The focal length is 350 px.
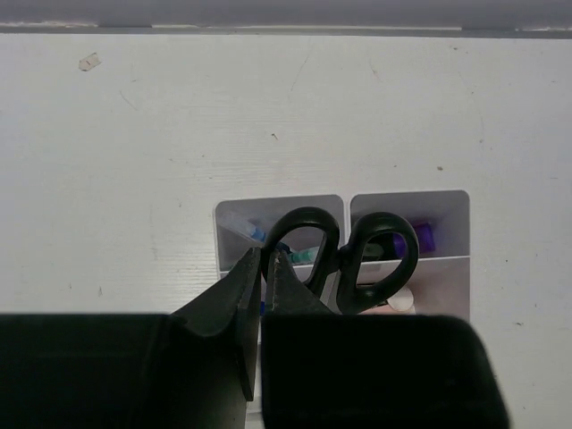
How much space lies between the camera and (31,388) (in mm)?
30

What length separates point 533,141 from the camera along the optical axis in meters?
0.448

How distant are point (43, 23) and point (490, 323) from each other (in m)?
0.683

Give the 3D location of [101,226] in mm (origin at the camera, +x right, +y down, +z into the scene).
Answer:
(-193, 9, 378)

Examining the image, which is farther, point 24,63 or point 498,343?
point 24,63

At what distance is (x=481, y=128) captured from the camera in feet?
1.483

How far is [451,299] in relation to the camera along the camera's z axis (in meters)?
0.293

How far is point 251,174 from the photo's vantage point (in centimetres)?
41.1

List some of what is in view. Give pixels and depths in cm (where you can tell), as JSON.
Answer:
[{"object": "green highlighter", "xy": [303, 256], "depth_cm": 27.8}, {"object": "purple highlighter", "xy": [423, 238]}, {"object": "blue pen", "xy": [256, 234], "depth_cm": 28.5}, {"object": "bins", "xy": [407, 195], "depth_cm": 26.4}, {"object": "black-handled scissors", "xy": [344, 255], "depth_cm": 15.4}]

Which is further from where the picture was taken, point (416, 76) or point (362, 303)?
point (416, 76)

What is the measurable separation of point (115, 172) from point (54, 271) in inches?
4.87

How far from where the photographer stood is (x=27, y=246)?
0.366m

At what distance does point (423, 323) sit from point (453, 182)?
0.437 meters

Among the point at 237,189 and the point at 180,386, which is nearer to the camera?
the point at 180,386

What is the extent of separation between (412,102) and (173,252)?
0.357m

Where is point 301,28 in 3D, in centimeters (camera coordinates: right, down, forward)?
(3.3, -27.7, 50.9)

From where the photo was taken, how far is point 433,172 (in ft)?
1.391

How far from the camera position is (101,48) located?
467mm
